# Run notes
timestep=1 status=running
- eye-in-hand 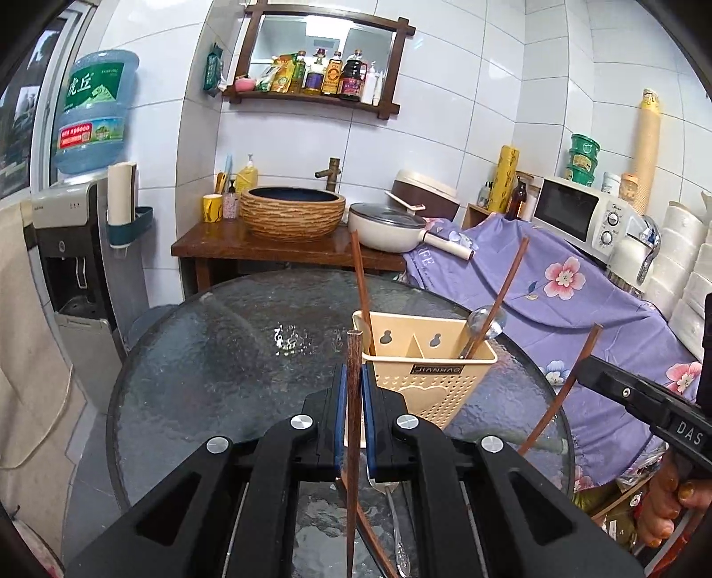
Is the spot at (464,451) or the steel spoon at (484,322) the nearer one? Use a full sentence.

Between the spot at (464,451) and the steel spoon at (484,322), the one that comes first in depth is the spot at (464,451).

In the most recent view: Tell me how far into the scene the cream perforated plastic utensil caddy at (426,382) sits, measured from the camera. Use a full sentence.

The cream perforated plastic utensil caddy at (426,382) appears at a camera distance of 24.1 cm.

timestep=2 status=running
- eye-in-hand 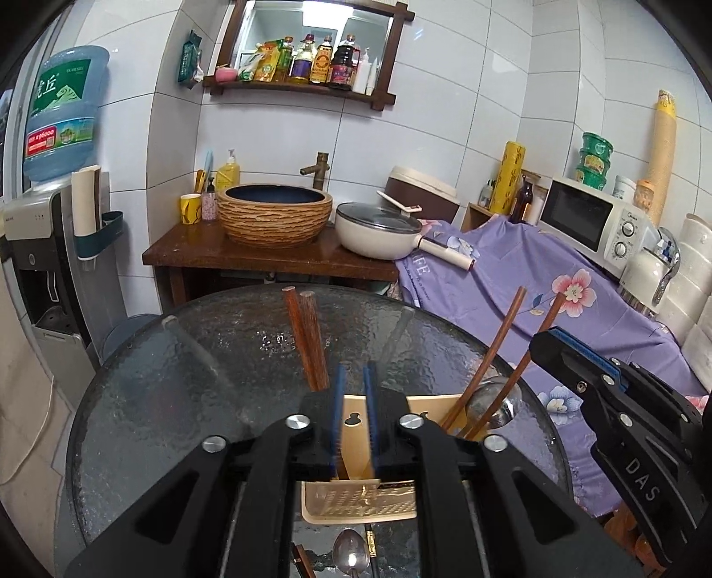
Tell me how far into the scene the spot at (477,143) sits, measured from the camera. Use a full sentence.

Measured from the camera, the spot at (477,143) is 105.6 cm away.

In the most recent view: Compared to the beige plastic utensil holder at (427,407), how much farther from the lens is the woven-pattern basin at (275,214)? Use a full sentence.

How much farther the woven-pattern basin at (275,214) is than the beige plastic utensil holder at (427,407) from the camera: 47.7 cm.

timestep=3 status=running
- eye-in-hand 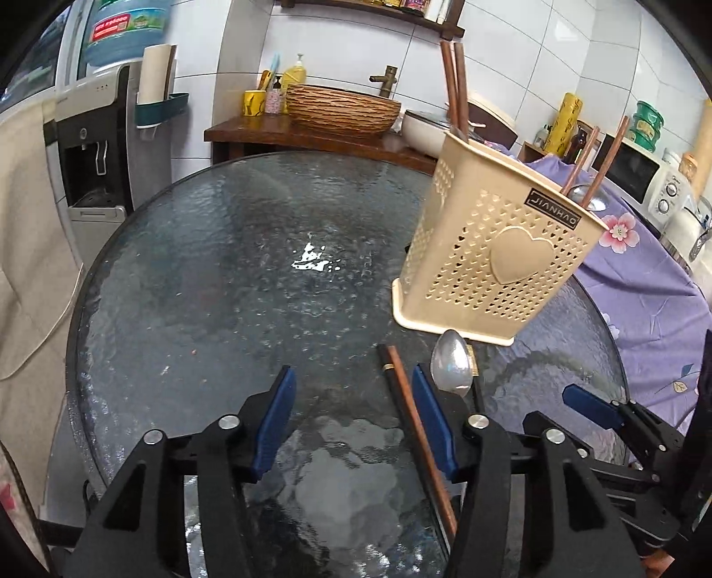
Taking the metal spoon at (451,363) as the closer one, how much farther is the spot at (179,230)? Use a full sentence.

Compared with the metal spoon at (451,363), the spot at (179,230) is farther from the lens by 6.9 cm.

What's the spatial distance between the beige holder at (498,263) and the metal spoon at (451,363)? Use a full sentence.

distance from the beige holder at (498,263) to the metal spoon at (451,363) is roughly 8.1 cm

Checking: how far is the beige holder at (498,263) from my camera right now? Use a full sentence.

The camera sees the beige holder at (498,263) at a depth of 17.5 cm.

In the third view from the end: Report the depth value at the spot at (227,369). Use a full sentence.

The depth of the spot at (227,369) is 36.7 cm.

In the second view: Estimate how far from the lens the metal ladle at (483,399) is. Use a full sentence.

From the lens, the metal ladle at (483,399) is about 19.4 cm away.

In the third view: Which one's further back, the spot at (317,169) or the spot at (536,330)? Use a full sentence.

Seen from the camera, of the spot at (317,169) and the spot at (536,330) the further one is the spot at (317,169).

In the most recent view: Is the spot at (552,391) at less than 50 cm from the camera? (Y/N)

Y

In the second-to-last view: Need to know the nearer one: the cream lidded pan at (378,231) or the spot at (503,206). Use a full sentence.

Between the cream lidded pan at (378,231) and the spot at (503,206), the one that comes first in depth is the cream lidded pan at (378,231).

